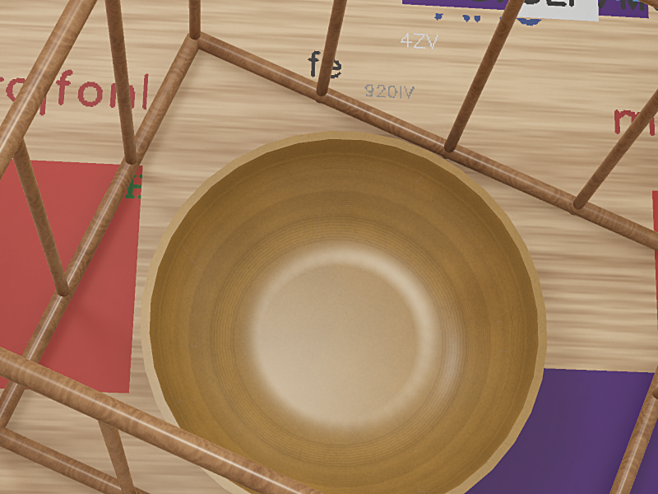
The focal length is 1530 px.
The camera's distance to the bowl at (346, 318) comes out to 54 centimetres.
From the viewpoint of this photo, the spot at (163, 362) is 51 centimetres away.
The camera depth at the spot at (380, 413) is 53 centimetres.
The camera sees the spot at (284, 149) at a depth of 52 centimetres.
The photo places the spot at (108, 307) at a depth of 53 centimetres.
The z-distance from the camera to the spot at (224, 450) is 36 centimetres.
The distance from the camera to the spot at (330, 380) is 53 centimetres.
